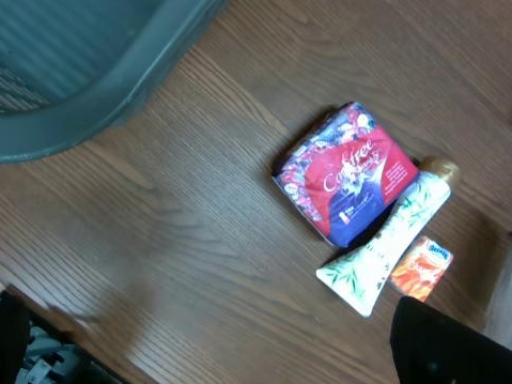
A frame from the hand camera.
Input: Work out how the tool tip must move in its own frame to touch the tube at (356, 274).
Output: right 17.8 centimetres / down 19.2 centimetres / forward 25.4 centimetres
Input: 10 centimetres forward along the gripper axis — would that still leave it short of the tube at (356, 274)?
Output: yes
